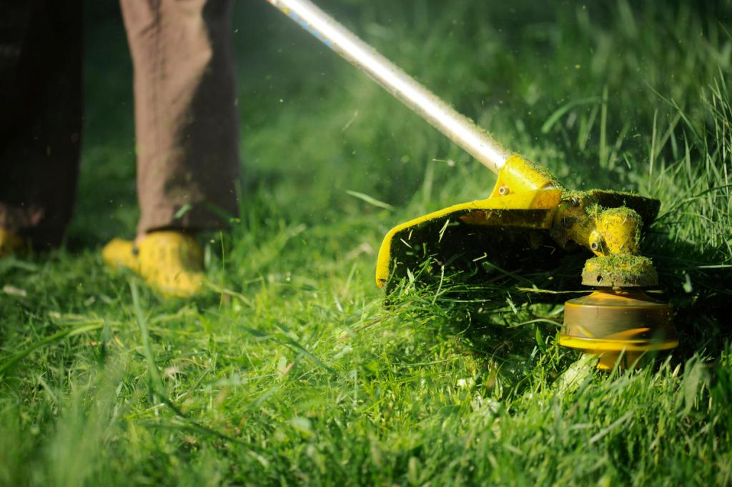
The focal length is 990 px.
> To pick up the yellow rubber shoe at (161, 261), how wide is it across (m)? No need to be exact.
0.1 meters.
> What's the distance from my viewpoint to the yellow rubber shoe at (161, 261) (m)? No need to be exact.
1.5 meters.
